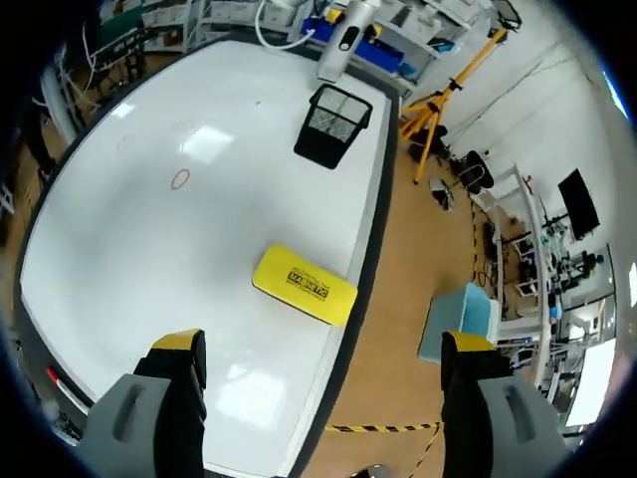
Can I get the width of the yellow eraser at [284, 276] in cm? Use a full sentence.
The physical width of the yellow eraser at [284, 276] comes out to 4.8 cm.
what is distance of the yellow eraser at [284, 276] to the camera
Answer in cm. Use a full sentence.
The range from the camera to the yellow eraser at [284, 276] is 20.6 cm.
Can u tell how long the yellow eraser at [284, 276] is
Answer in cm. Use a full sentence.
From one end to the other, the yellow eraser at [284, 276] is roughly 10.7 cm.
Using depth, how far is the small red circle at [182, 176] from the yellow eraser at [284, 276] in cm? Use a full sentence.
The small red circle at [182, 176] and the yellow eraser at [284, 276] sit about 19.3 cm from each other.
